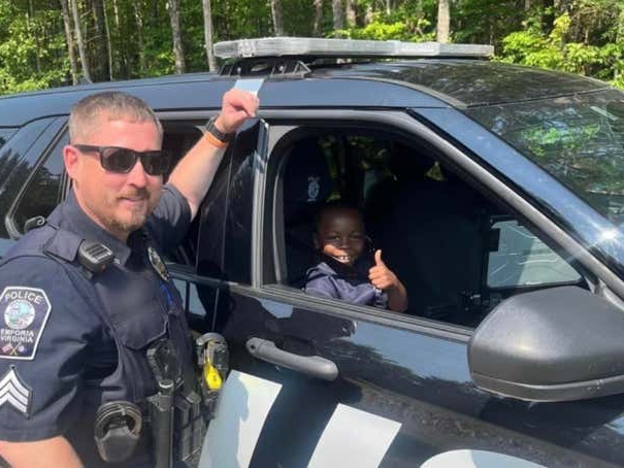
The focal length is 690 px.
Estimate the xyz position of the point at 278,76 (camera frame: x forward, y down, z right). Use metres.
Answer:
(2.10, -0.48, -0.10)

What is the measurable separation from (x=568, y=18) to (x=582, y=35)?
76cm

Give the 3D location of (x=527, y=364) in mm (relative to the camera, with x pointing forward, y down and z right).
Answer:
(1186, 224, 370)

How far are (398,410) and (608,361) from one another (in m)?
0.52

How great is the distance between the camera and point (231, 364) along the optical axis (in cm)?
193

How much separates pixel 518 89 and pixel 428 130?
1.44 ft

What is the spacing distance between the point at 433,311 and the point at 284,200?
0.68 meters

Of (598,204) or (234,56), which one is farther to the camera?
(234,56)

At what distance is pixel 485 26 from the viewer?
15490 millimetres

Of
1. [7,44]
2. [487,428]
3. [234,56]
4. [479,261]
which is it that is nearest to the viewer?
[487,428]

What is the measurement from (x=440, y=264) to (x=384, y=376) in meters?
1.18

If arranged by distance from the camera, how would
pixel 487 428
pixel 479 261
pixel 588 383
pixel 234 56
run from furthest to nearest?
pixel 479 261
pixel 234 56
pixel 487 428
pixel 588 383

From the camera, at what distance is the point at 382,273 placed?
2.25m

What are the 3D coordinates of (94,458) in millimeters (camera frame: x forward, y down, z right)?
(1765, 573, -556)

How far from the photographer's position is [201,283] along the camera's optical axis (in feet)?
6.85

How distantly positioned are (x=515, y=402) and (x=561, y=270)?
0.76 meters

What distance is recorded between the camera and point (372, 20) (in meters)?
15.6

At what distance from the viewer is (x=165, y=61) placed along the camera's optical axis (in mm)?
27382

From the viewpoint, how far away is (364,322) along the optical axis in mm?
1700

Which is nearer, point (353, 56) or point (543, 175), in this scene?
point (543, 175)

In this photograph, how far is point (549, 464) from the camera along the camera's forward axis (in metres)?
1.33

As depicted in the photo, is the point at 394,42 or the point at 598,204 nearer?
the point at 598,204

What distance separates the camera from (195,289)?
6.92 ft
